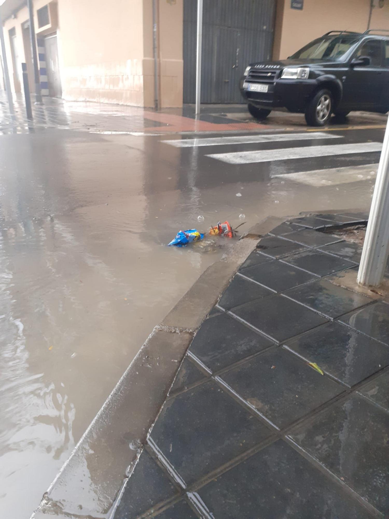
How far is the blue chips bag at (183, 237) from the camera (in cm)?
334.4
